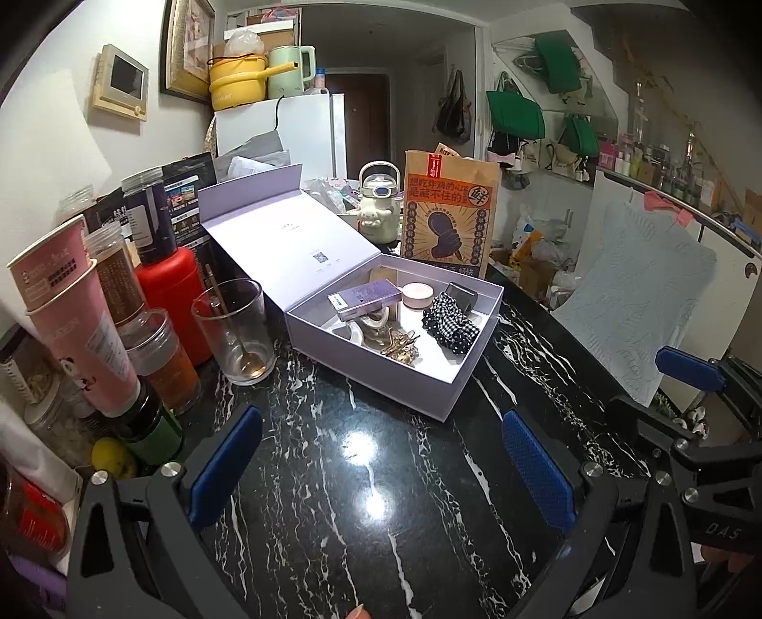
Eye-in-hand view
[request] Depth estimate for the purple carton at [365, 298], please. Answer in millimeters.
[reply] approx. 381 mm
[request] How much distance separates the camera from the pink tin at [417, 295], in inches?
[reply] approx. 17.6 in
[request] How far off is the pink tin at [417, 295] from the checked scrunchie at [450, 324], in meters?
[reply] approx. 0.107 m
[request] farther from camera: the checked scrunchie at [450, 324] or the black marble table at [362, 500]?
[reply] the checked scrunchie
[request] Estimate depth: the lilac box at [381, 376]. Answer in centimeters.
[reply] approx. 30.6 cm
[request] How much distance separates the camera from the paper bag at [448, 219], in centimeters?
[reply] approx. 44.4 cm
